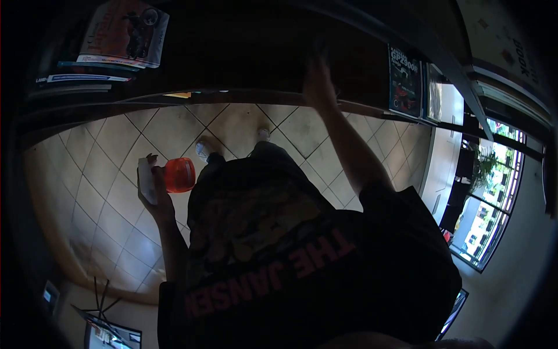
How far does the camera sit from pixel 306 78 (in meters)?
0.433

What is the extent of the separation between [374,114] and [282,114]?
29.74 inches

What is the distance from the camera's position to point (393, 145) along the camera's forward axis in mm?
2164

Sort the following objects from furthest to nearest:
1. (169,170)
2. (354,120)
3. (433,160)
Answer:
1. (354,120)
2. (433,160)
3. (169,170)

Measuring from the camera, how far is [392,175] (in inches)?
92.63

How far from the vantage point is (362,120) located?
1.836 meters

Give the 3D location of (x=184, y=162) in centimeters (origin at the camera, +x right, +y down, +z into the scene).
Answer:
(-26.2, -2.9, 41.6)

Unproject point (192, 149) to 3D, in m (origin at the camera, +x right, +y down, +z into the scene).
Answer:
(-0.725, -0.191, 1.266)

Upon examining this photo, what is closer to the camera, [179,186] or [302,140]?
[179,186]

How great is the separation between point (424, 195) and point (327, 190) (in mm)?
1107

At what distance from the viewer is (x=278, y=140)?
1.517m

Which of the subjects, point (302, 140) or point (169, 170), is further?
point (302, 140)

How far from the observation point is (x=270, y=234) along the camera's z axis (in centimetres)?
24.1

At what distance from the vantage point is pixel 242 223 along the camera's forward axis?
0.268 metres

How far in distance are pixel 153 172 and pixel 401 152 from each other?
2891mm

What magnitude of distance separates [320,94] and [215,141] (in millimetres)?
1106

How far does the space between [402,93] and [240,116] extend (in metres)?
1.167

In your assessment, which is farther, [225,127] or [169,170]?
[225,127]

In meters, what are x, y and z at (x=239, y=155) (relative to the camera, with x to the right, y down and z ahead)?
(-0.376, -0.154, 1.448)

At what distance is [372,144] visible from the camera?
6.682 ft

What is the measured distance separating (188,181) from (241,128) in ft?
3.418

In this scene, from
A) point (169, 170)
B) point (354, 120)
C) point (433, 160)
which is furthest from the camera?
point (354, 120)

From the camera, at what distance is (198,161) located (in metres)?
1.250
